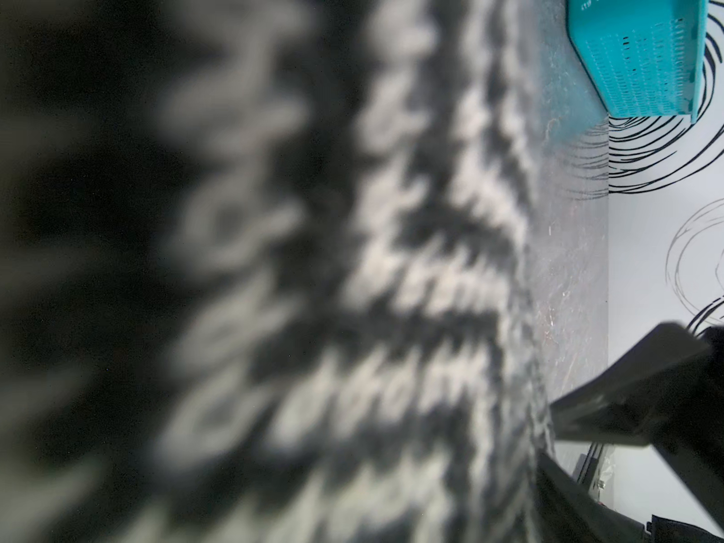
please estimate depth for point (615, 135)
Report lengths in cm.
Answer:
52.1
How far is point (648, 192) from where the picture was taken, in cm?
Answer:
49.8
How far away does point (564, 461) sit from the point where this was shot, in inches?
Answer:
13.3
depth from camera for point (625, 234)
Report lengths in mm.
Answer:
527
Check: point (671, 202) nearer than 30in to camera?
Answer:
yep
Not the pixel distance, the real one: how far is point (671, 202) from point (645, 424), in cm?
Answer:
54.9
